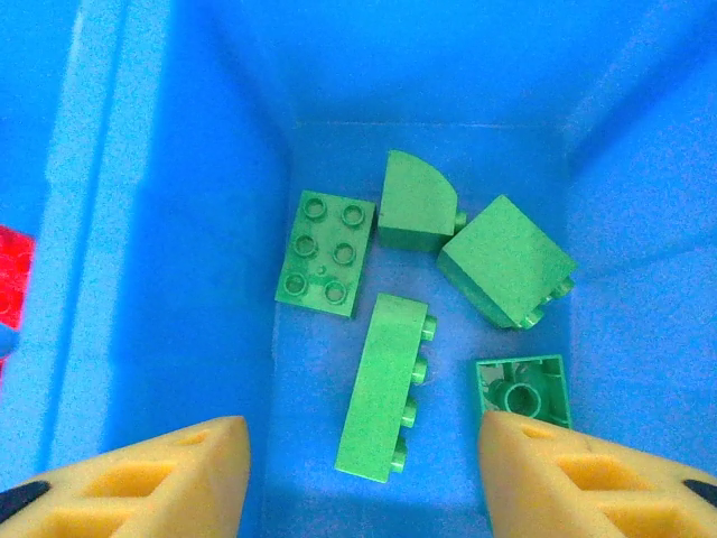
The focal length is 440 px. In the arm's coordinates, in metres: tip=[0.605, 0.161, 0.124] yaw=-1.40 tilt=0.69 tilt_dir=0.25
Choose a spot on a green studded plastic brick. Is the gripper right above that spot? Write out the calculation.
Green studded plastic brick: at (372, 448)
Where the gripper would land: (376, 413)
Offset right in the image ≈ -0.002 m
Offset up in the image ≈ -0.012 m
Image right, in the arm's axes = (cos(yaw), sin(yaw)) = (cos(-1.40), sin(-1.40)) = (0.170, -0.985)
Image up, in the arm's axes = (-sin(yaw), cos(yaw)) = (0.985, 0.170)
Move = offset right · image right + offset up · image up = -0.002 · (0.170, -0.985) + (-0.012) · (0.985, 0.170) = (-0.012, 0.000) m
Target = tip + move = (0.605, 0.161) + (-0.012, 0.000) = (0.593, 0.161) m
Length of the move = √((-0.012)² + 0.000²) = 0.012 m
Lined up (within 0.02 m)? 0.012 < 0.02, so yes
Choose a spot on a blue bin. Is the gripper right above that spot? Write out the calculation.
Blue bin: at (168, 128)
Where the gripper would land: (376, 413)
Offset right in the image ≈ -0.043 m
Offset up in the image ≈ 0.068 m
Image right, in the arm's axes = (cos(yaw), sin(yaw)) = (cos(-1.40), sin(-1.40)) = (0.170, -0.985)
Image up, in the arm's axes = (-sin(yaw), cos(yaw)) = (0.985, 0.170)
Move = offset right · image right + offset up · image up = -0.043 · (0.170, -0.985) + 0.068 · (0.985, 0.170) = (0.060, 0.054) m
Target = tip + move = (0.605, 0.161) + (0.060, 0.054) = (0.665, 0.215) m
Length of the move = √(0.060² + 0.054²) = 0.081 m
Lined up (within 0.02 m)? 0.081 ≥ 0.02, so no
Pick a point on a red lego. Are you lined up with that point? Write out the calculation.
Red lego: at (16, 246)
Where the gripper would land: (376, 413)
Offset right in the image ≈ -0.138 m
Offset up in the image ≈ 0.064 m
Image right, in the arm's axes = (cos(yaw), sin(yaw)) = (cos(-1.40), sin(-1.40)) = (0.170, -0.985)
Image up, in the arm's axes = (-sin(yaw), cos(yaw)) = (0.985, 0.170)
Move = offset right · image right + offset up · image up = -0.138 · (0.170, -0.985) + 0.064 · (0.985, 0.170) = (0.040, 0.147) m
Target = tip + move = (0.605, 0.161) + (0.040, 0.147) = (0.645, 0.308) m
Length of the move = √(0.040² + 0.147²) = 0.152 m
Lined up (within 0.02 m)? 0.152 ≥ 0.02, so no
